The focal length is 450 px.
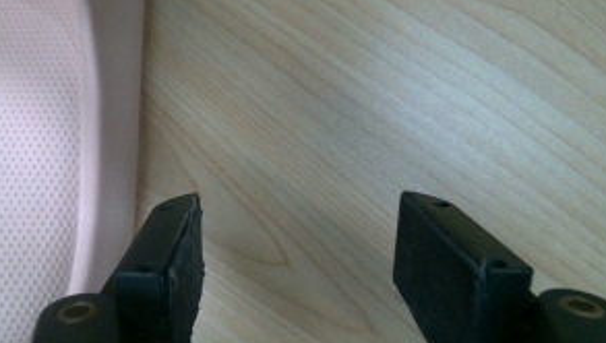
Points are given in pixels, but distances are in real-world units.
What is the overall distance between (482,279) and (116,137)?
11.2 centimetres

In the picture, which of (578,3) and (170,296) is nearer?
(170,296)

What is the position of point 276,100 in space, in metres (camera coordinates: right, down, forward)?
(-0.010, -0.026, 0.164)

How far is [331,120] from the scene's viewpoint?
0.166m

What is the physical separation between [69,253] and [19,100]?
0.156 feet

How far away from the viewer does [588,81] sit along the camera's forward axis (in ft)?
0.587

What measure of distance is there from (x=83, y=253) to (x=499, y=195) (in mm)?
145

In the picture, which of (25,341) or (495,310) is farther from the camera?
(25,341)

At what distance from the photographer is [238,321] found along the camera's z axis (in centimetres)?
15.7

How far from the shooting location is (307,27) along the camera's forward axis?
168mm

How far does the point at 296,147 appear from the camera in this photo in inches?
6.45

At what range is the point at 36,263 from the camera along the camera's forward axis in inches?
4.82

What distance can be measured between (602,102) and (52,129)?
0.193 metres

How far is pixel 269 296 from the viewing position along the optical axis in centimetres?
15.9

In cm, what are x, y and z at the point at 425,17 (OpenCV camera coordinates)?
(4.5, -5.7, 17.3)

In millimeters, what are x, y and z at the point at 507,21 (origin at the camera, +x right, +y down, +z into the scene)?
(76, -56, 177)

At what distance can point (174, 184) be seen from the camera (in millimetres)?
157

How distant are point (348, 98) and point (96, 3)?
0.089 m

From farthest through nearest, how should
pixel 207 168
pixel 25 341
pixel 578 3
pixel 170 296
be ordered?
pixel 578 3 → pixel 207 168 → pixel 25 341 → pixel 170 296

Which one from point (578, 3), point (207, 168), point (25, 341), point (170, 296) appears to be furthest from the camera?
point (578, 3)

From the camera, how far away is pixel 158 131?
0.519 ft

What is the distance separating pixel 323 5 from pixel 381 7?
2.1 cm

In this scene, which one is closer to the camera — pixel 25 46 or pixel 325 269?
pixel 25 46
